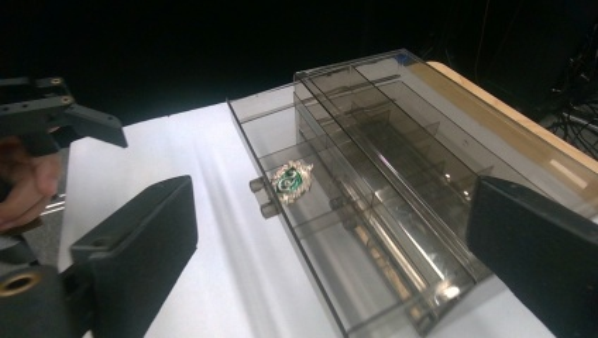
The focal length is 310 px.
Query: Camera-to-pixel (440, 49) range, in centimeters? Number only.
Result: 137.4
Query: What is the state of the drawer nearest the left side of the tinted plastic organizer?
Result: Pulled open
Query: What's the depth of pixel (150, 162) in this frame, in centimeters? Number only.
Result: 37.1
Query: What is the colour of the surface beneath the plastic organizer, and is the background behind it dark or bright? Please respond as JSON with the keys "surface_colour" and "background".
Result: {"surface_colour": "white", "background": "dark"}
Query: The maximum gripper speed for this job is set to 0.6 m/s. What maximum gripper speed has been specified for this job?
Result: The specified maximum gripper speed is 0.6 m/s.
Query: Find the depth of the small green-and-silver ornament at (291, 180). In centimeters, please. Number only.
Result: 23.8
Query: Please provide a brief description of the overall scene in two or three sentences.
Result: A transparent, smoke-tinted plastic organizer with compartments rests on a white surface, and a small green and silvery decorative item lies at one of its drawers. Dark gripper fingers extend into the view from both sides, and part of a person's hand is visible at the left edge. The background is largely dark.
